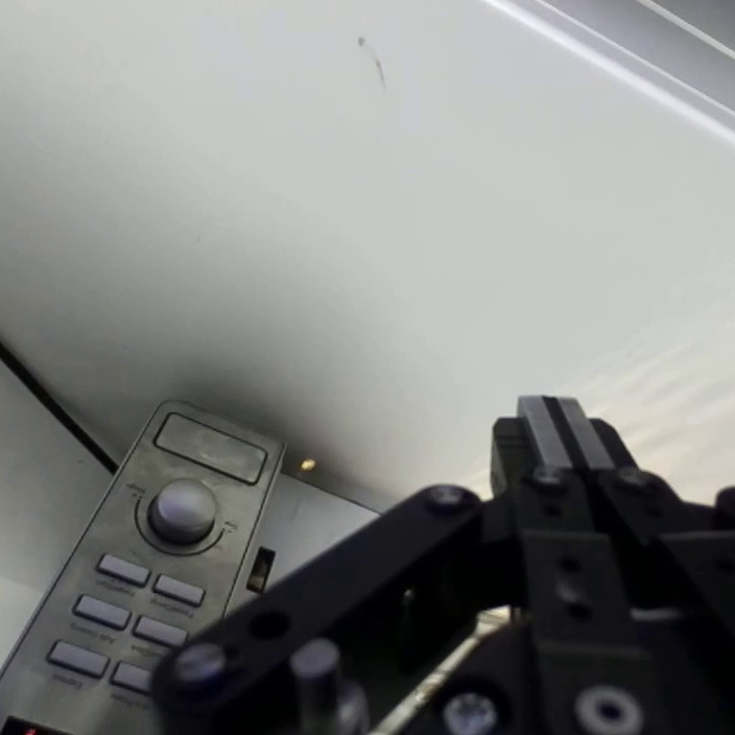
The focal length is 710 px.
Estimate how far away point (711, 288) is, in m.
0.349
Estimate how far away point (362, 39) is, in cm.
29.5
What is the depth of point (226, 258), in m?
0.371
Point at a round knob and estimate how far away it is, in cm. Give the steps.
Pixel: (181, 517)
Edge pixels: (169, 541), (198, 483)
Apparent size = √((198 − 169)² + (541 − 483)²) = 65 px
True size ≈ 3.1 cm
Depth = focal length × true size ÷ apparent size = 710 × 3.1 ÷ 65 = 33.9 cm
